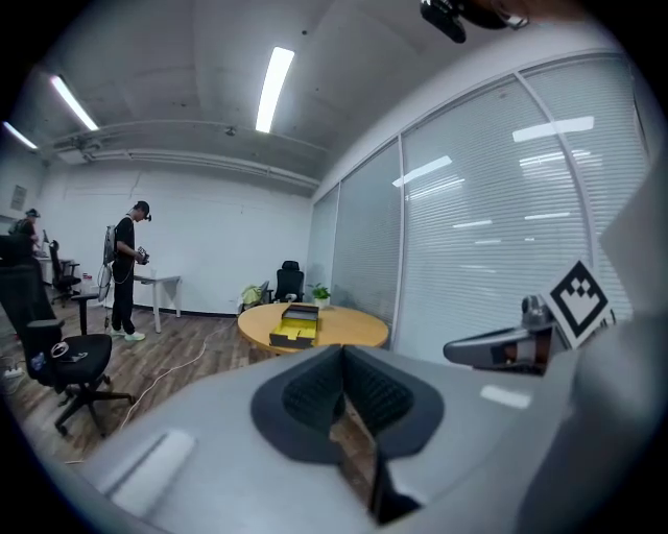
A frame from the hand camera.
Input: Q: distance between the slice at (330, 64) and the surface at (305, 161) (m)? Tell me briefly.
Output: This photo doesn't show any slice.
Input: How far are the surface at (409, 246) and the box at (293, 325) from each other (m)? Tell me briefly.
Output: I'd say 0.93 m.
